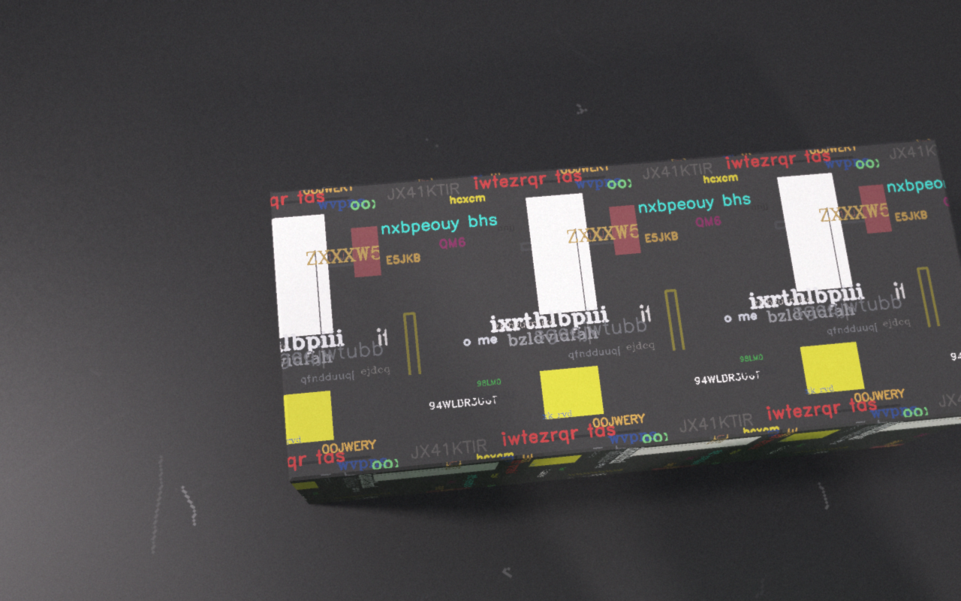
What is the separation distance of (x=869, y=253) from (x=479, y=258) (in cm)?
10.6

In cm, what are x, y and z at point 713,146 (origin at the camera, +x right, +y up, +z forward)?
(7.7, 5.1, 40.8)

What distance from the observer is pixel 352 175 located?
1.308ft

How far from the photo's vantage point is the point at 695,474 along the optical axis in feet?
1.248

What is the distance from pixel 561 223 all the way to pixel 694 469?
0.325 ft

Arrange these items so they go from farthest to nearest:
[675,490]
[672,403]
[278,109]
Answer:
[278,109] → [675,490] → [672,403]

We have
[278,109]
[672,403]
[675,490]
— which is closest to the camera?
[672,403]

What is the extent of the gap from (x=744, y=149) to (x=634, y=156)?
0.037m

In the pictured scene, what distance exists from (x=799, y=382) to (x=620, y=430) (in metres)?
0.049

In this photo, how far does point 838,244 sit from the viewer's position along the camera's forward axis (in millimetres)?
333

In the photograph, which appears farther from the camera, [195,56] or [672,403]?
[195,56]

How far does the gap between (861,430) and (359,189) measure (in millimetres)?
150

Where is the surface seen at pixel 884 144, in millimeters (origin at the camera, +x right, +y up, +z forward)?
(112, 43, 341)

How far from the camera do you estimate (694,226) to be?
33.2 centimetres

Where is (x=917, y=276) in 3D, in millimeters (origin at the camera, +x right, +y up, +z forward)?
(118, 7, 332)

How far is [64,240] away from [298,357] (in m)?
0.115

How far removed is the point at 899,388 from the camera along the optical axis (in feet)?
1.062

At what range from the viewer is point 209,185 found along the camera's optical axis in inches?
15.56

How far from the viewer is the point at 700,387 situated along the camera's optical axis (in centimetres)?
32.1

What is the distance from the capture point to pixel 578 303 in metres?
0.325

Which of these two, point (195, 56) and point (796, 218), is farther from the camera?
point (195, 56)

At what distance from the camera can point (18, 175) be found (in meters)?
0.393

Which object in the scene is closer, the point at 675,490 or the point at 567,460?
the point at 567,460
